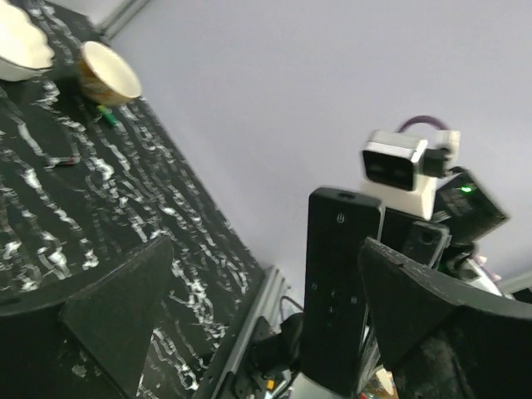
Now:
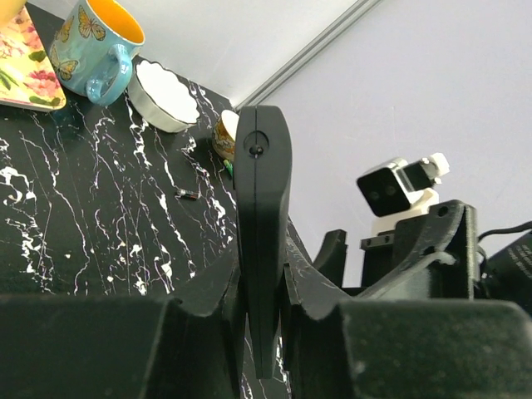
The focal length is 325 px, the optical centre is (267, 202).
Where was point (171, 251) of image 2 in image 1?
[59, 235]
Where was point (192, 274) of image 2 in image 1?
[88, 254]
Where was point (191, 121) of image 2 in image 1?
[43, 66]
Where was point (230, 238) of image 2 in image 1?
[124, 199]
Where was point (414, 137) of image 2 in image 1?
[301, 66]
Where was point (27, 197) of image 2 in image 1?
out of view
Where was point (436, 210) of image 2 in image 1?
moved
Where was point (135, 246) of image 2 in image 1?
[11, 244]
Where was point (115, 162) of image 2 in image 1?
out of view
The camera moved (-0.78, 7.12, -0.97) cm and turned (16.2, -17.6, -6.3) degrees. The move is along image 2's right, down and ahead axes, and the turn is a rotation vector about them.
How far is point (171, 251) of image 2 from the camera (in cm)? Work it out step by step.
Same point in image 1: (59, 235)
Lens distortion: small
Without the rotation = (59, 235) rotated by (-16.2, 17.6, 6.3) degrees = (166, 306)
Disparity in y = 306 - 251 = 55 px
Pixels from centre = 306 - 202 = 104 px
Depth = (focal length × move down - pixels from centre × move ahead) / disparity = (325 × 7.12 - 104 × (-0.97)) / 55 = (2314 - (-100.88)) / 55 = 2414.88 / 55 = 43.9 cm
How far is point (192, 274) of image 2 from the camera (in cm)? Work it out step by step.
Same point in image 1: (88, 254)
Lens distortion: small
Without the rotation = (88, 254) rotated by (-16.2, 17.6, 6.3) degrees = (185, 329)
Disparity in y = 329 - 274 = 55 px
Pixels from centre = 329 - 202 = 127 px
Depth = (focal length × move down - pixels from centre × move ahead) / disparity = (325 × 7.12 - 127 × (-0.97)) / 55 = (2314 - (-123.19)) / 55 = 2437.19 / 55 = 44.3 cm
